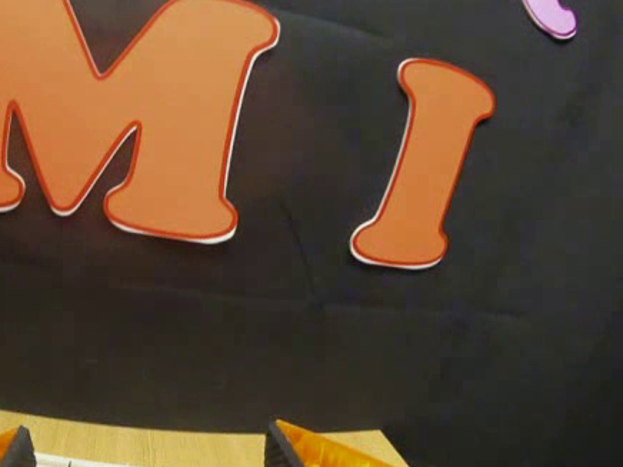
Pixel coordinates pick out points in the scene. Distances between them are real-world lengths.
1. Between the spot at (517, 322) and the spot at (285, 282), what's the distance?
around 0.489 meters
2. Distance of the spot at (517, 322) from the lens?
around 0.791 meters
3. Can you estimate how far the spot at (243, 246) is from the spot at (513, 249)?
around 0.460 meters
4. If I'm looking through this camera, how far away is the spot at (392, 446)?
around 0.823 meters
